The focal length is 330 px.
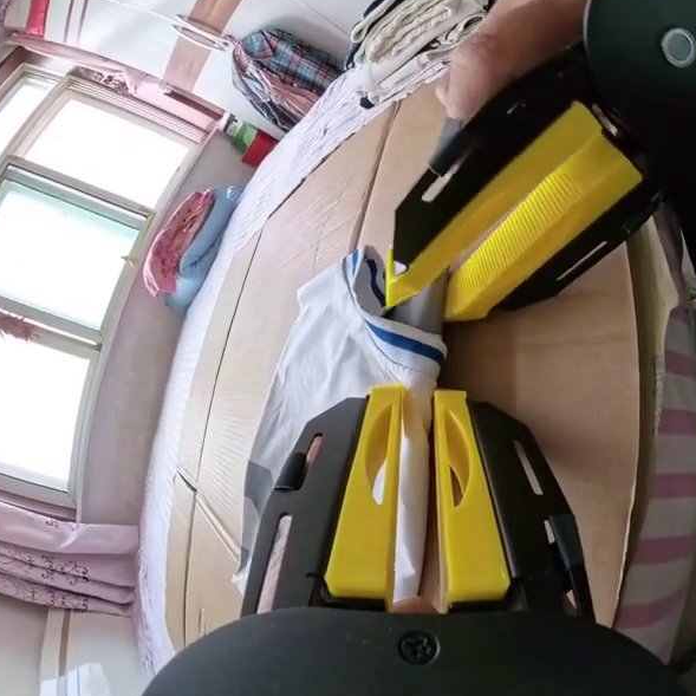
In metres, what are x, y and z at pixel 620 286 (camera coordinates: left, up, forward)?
(-0.186, 0.050, 0.178)

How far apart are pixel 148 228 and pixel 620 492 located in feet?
12.620

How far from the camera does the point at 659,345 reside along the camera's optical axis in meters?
0.152

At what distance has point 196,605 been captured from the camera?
2.389 feet

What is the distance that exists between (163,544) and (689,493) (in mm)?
1904

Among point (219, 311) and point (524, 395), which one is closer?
point (524, 395)

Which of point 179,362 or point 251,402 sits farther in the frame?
point 179,362

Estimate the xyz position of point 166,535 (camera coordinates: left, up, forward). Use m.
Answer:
(0.929, -0.859, 1.335)

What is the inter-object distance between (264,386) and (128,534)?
2.690 m

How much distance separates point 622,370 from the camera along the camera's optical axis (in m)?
0.164

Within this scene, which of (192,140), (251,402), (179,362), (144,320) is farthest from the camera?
(192,140)

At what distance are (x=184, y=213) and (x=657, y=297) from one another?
299.6 centimetres

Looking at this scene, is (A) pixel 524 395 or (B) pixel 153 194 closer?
(A) pixel 524 395

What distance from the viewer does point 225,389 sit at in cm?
89.4

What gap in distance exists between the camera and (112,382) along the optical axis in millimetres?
2567

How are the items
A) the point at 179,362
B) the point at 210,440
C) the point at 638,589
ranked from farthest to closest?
the point at 179,362 > the point at 210,440 > the point at 638,589

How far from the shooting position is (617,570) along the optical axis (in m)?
0.124

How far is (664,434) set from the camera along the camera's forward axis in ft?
0.573

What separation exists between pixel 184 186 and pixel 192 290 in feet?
5.032

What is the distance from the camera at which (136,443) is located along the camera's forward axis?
2579 millimetres

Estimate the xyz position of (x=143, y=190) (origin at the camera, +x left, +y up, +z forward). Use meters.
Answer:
(2.323, 1.775, 3.194)

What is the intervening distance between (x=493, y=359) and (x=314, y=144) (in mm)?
1312

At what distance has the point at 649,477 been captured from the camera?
13.6 centimetres
